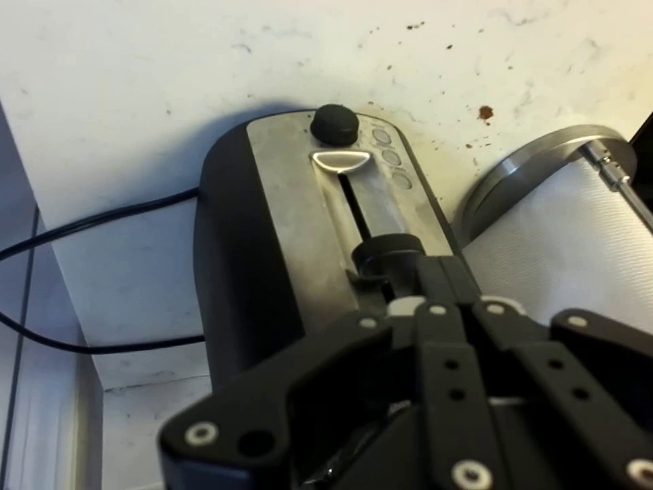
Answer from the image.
foreground pick, the lever at pixel (386, 252) vs the point at (526, 285) ... the lever at pixel (386, 252)
front-most of the paper towel roll at pixel (565, 265), the point at (530, 27) ... the point at (530, 27)
distance from camera to the point at (490, 246) ... 0.443 metres
the point at (459, 48) rearward offset from the point at (352, 290) ... 0.091 metres
less depth (the point at (434, 295) vs the point at (62, 75)) ... the point at (434, 295)
